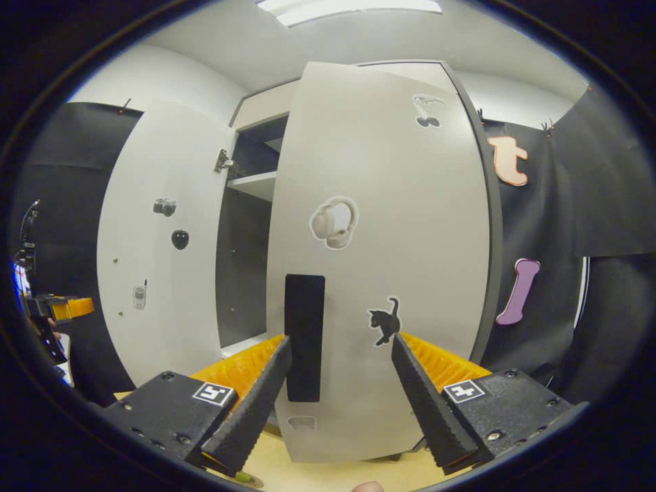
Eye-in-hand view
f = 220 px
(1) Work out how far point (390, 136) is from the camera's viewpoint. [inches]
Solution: 10.8 inches
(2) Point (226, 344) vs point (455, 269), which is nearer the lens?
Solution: Point (455, 269)
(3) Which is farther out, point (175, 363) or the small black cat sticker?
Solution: Point (175, 363)
